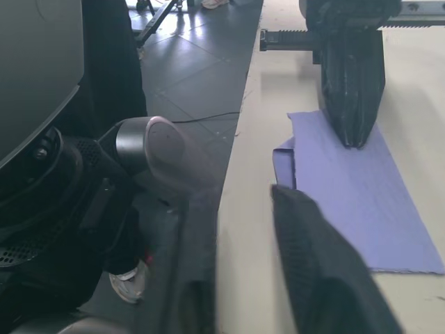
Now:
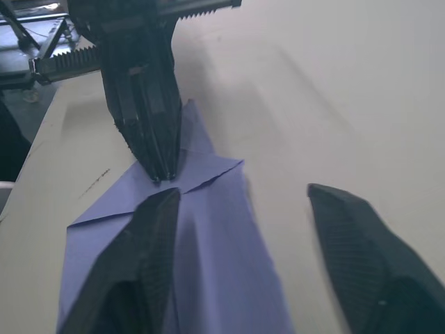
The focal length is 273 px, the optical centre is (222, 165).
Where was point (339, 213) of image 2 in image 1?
on the gripper
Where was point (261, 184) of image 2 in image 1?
[436, 163]
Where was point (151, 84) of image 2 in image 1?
[373, 67]
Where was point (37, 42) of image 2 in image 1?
[153, 7]
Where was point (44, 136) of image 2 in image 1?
[252, 86]
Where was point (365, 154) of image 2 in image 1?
out of view
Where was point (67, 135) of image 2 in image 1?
[269, 90]
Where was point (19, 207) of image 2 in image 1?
[247, 131]
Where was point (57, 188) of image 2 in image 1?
[271, 125]
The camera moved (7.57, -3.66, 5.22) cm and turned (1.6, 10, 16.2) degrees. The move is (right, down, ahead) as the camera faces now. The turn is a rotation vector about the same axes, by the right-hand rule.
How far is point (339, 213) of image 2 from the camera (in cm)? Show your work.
Match in image 1: it moves with the camera, so can't triangulate
Depth ~ 8.8 cm
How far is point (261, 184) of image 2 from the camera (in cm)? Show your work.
Match in image 1: (436, 163)
Lens distortion: small
With the camera's turn undone = (436, 163) rotated by (-1.6, -10, -16.2) degrees = (361, 123)
Shift in x = 361 - 261 = 100 px
Pixels from centre = 361 - 222 = 139 px
Depth = (focal length * move right - pixels from centre * move ahead) / shift = (273 * 7.57 - 139 * 5.22) / 100 = (2066.61 - 725.58) / 100 = 1341.03 / 100 = 13.4 cm
